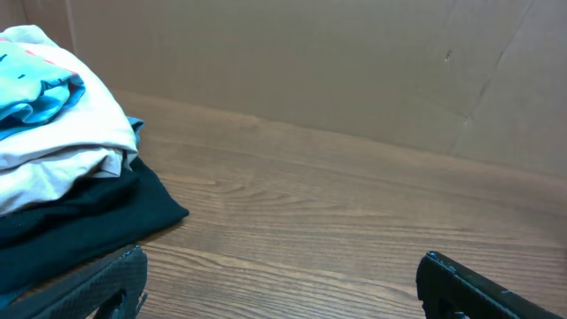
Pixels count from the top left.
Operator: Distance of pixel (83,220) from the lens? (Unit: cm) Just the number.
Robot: 25.8
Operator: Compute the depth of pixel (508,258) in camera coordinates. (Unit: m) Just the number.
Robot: 0.375
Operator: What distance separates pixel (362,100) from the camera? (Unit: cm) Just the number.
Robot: 59.2
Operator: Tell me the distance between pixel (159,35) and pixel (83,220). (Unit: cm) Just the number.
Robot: 41.8
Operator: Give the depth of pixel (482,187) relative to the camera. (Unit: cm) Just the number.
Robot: 53.6
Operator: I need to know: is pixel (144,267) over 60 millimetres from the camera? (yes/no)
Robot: Yes.
